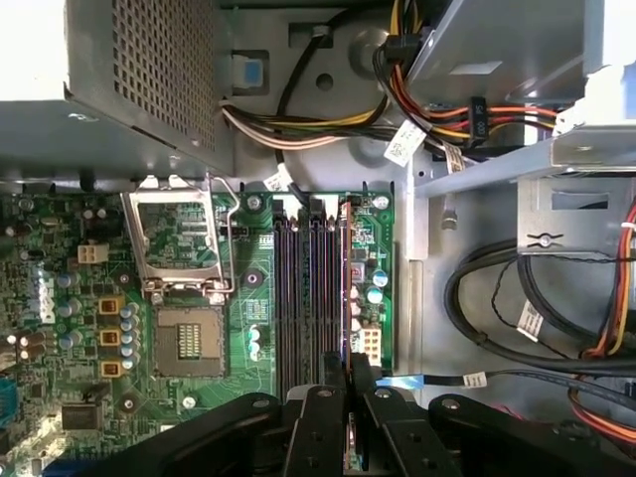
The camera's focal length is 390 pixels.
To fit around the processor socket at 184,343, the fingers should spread 1.5 in.
